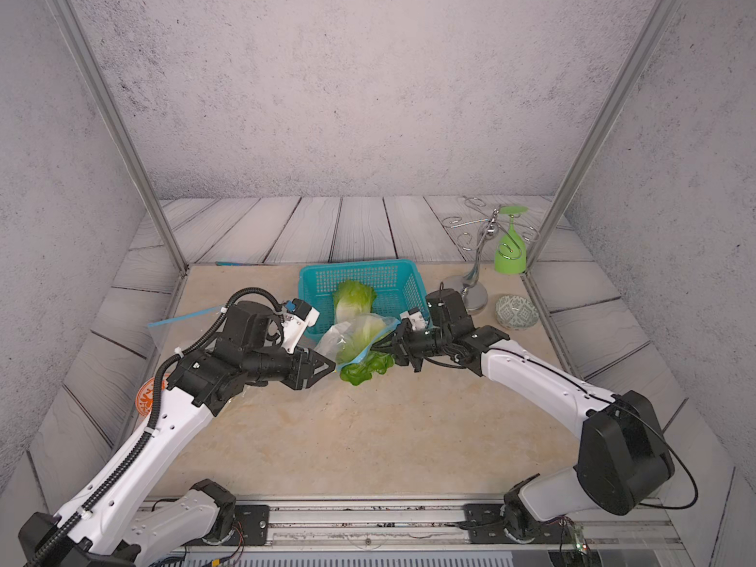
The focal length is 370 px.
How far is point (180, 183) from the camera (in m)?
1.04
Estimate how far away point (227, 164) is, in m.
1.00
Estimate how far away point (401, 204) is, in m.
1.10
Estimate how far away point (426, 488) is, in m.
0.80
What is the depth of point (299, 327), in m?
0.63
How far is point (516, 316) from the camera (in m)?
1.08
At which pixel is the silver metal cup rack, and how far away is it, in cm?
(481, 218), 93.2 cm
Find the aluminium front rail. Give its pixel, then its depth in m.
(321, 522), 0.760 m
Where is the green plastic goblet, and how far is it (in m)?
(511, 253), 0.868 m
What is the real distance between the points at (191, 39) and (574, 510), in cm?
111.3
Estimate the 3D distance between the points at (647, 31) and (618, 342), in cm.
67.2
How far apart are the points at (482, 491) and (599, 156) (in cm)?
87.0
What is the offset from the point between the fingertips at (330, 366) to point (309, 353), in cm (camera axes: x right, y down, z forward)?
-3.5, -3.5, -6.7
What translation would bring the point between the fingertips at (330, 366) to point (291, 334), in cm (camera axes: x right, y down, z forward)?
-6.6, -6.7, -6.2
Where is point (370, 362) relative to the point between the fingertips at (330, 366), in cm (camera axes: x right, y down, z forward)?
8.5, 1.0, 8.3
